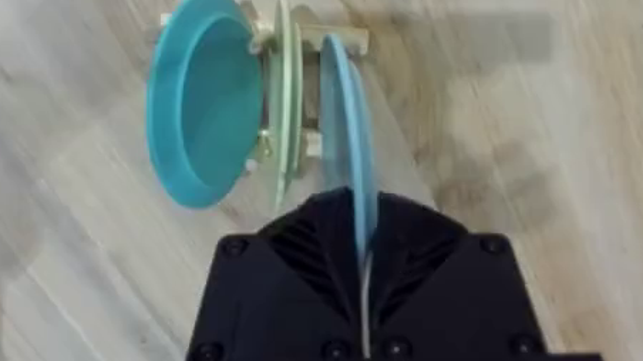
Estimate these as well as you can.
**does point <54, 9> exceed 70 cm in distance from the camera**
no

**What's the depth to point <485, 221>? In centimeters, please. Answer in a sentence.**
I'd say 37.4 cm.

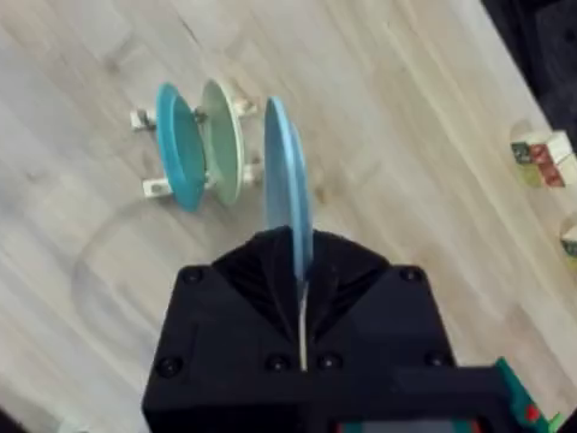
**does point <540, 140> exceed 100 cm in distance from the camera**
no

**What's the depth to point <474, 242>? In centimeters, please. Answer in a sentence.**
I'd say 57.1 cm.

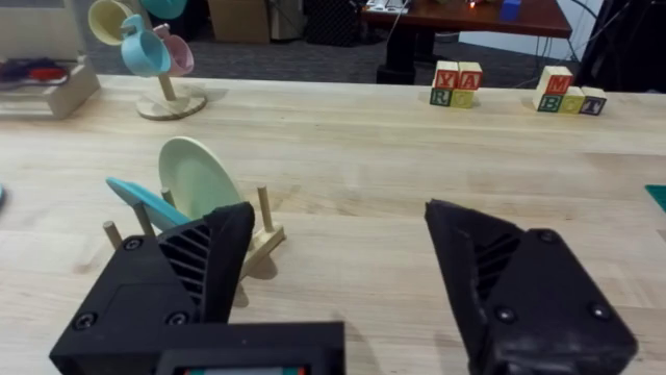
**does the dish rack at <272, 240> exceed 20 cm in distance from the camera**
yes

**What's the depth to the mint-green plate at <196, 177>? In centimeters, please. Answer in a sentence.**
I'd say 31.0 cm.

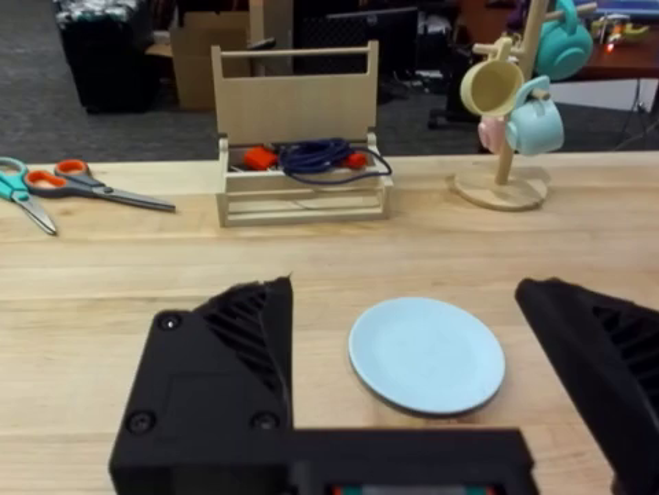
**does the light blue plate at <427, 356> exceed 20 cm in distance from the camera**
yes

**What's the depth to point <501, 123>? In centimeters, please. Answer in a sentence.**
I'd say 54.8 cm.

